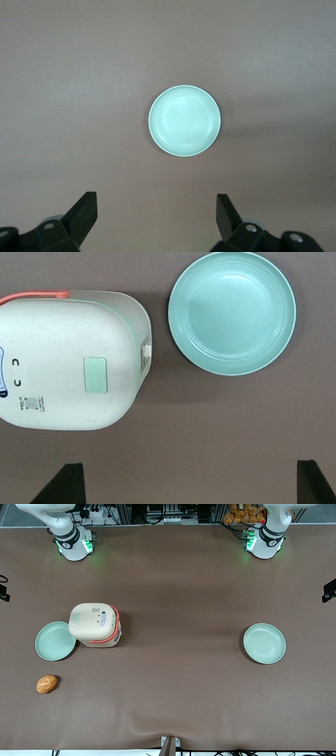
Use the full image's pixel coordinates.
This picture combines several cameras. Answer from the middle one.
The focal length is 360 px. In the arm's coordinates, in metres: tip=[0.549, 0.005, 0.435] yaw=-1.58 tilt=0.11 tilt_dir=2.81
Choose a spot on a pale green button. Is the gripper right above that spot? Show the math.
Pale green button: pixel (93, 375)
Where the gripper would land: (220, 305)
Offset right in the picture: about -0.145 m
Offset up in the picture: about -0.052 m
Picture right, in the arm's axes = (cos(yaw), sin(yaw)) = (cos(-1.58), sin(-1.58)) = (-0.009, -1.000)
Picture up, in the arm's axes = (-sin(yaw), cos(yaw)) = (1.000, -0.009)
Move = offset right * picture right + offset up * picture up = -0.145 * (-0.009, -1.000) + (-0.052) * (1.000, -0.009) = (-0.051, 0.145) m
Target = tip + move = (0.549, 0.005) + (-0.051, 0.145) = (0.498, 0.150) m
Distance to move = sqrt((-0.051)^2 + 0.145^2) = 0.154 m
Lined up (within 0.02 m)? 0.154 >= 0.02, so no
